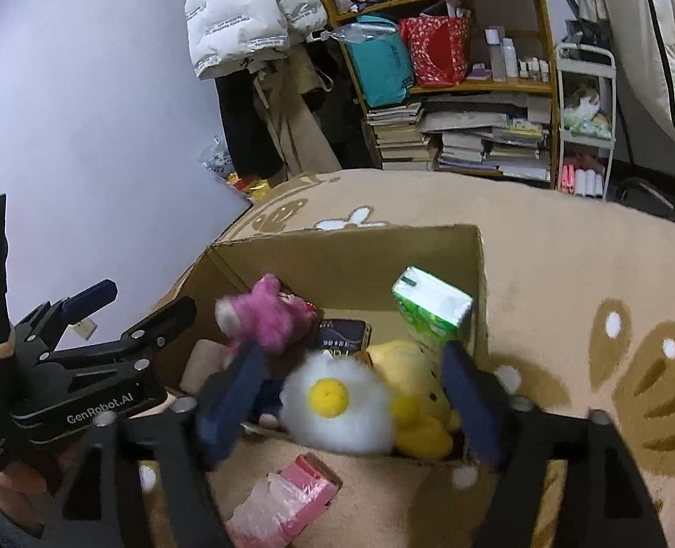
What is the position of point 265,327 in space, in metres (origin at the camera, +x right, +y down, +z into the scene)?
(-0.059, 0.044, 0.236)

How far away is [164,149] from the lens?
0.98m

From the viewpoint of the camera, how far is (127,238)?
967mm

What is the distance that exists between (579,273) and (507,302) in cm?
9.5

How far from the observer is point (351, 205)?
45.0 cm

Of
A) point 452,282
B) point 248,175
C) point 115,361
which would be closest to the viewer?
point 115,361

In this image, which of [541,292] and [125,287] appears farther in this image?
[125,287]

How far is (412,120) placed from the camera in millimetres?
911

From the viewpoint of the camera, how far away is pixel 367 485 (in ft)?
0.63

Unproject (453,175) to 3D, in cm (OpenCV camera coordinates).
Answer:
(18.4, -15.7, 43.3)

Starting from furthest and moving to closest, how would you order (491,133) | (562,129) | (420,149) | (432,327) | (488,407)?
1. (420,149)
2. (491,133)
3. (562,129)
4. (432,327)
5. (488,407)

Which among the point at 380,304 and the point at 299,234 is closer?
the point at 299,234

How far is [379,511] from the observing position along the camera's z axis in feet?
0.57

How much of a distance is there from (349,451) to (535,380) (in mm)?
173

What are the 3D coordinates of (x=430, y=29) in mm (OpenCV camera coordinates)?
(269, -739, 643)

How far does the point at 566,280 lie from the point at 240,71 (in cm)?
109.1

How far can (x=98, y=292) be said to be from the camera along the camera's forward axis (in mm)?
181

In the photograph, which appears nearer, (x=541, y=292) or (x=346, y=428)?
(x=346, y=428)

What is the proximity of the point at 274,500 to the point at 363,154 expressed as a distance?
1.19 m

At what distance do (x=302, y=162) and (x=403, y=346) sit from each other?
1.08 meters

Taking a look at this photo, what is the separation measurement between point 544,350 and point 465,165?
91.9cm

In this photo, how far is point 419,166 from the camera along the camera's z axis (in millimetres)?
1037

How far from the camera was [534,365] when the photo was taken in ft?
0.67
